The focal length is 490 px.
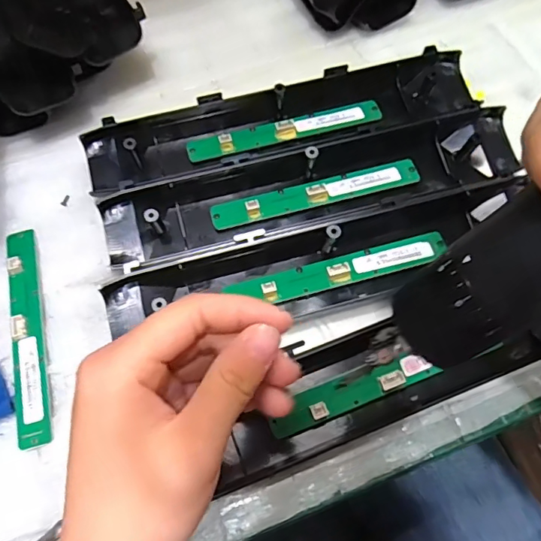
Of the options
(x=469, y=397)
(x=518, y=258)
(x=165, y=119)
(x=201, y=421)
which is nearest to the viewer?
(x=518, y=258)

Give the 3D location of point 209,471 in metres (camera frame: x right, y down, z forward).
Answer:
(-0.022, 0.072, 0.175)

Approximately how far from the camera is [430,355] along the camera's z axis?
16.0 cm

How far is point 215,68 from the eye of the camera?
1.271 feet

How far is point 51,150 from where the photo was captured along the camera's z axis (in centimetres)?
35.2

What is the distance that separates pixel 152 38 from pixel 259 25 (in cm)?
8.8

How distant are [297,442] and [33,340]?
6.84 inches

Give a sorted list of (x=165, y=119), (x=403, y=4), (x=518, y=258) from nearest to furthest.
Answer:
(x=518, y=258) → (x=165, y=119) → (x=403, y=4)

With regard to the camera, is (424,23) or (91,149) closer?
(91,149)

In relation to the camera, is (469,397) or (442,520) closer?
(469,397)

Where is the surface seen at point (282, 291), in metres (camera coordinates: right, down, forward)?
(0.007, 0.013, 0.291)

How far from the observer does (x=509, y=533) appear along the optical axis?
39.4 centimetres

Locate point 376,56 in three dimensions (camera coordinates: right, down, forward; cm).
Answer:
(8.4, -16.9, 38.5)

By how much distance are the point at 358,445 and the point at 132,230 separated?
0.190 meters

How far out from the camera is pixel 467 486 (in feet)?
1.333

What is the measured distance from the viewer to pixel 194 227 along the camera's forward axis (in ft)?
1.046

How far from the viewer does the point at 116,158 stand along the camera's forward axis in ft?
1.107

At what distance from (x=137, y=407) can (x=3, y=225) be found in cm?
21.7

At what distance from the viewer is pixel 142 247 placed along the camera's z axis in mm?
312

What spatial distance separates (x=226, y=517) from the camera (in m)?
0.252

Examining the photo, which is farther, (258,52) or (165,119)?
(258,52)

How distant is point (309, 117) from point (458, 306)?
0.771 feet
